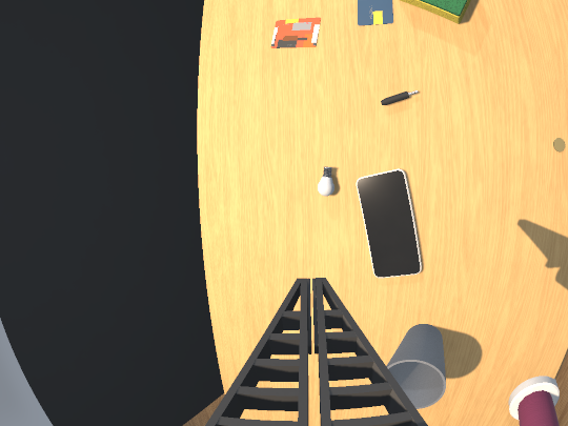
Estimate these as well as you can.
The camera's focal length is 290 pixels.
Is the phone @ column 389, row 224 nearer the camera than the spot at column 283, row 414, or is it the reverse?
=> The phone @ column 389, row 224
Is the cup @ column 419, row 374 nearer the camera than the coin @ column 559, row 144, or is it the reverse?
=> The coin
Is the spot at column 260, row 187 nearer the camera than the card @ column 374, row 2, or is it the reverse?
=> The card @ column 374, row 2
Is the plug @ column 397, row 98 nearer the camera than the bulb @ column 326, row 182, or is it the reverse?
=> The plug
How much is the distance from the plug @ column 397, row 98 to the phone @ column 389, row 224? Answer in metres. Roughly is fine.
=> Approximately 0.17 metres
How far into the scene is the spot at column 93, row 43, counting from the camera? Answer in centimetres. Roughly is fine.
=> Approximately 42 centimetres
